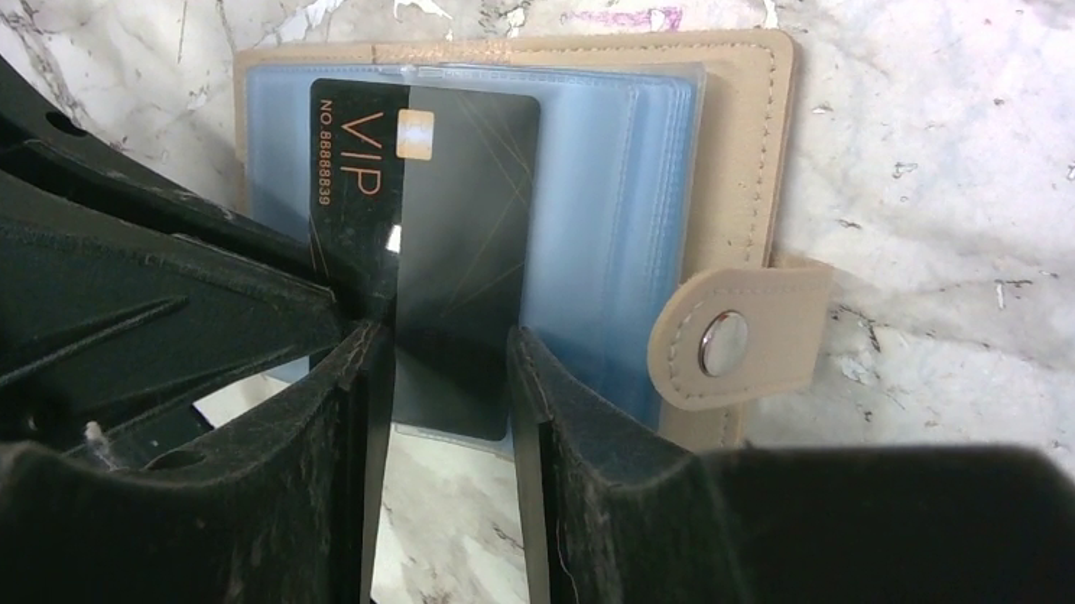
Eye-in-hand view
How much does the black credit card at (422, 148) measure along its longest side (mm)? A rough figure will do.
Approximately 85 millimetres
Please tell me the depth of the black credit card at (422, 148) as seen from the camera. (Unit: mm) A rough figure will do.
Approximately 145 millimetres
